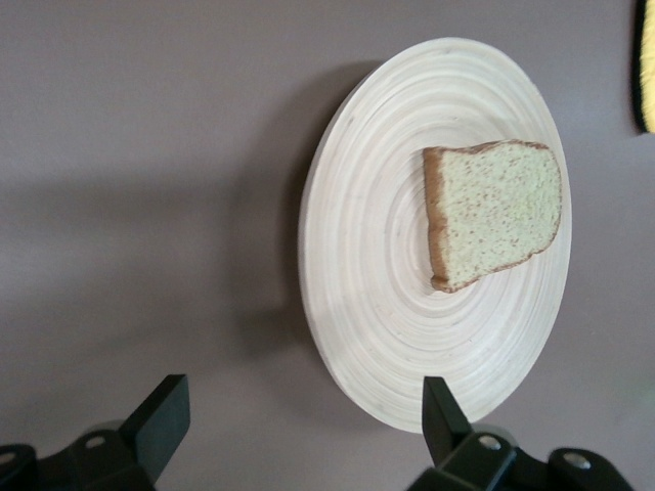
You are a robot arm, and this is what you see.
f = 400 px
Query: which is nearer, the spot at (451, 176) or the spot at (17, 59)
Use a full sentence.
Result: In the depth comparison of the spot at (451, 176) and the spot at (17, 59), the closer one is the spot at (17, 59).
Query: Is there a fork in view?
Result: No, there is no fork in view.
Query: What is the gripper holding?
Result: Nothing
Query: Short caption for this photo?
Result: Slice of bread on a round plate
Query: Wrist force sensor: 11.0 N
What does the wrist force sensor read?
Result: The wrist force sensor reads 11.0 N.
